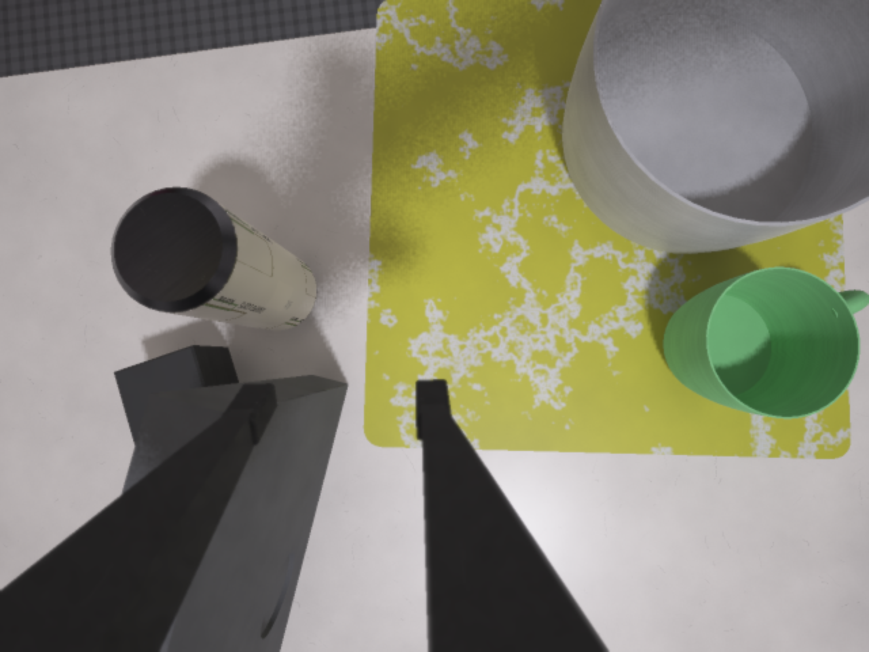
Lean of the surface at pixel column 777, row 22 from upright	6 degrees
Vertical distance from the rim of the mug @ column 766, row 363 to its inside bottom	6.0 centimetres
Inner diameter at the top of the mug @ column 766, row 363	7.9 centimetres
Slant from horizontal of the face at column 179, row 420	0 degrees
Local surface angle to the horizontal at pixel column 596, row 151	89 degrees
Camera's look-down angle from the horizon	86 degrees
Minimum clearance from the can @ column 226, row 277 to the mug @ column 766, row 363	22.8 centimetres
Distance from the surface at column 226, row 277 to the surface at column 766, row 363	32.7 centimetres
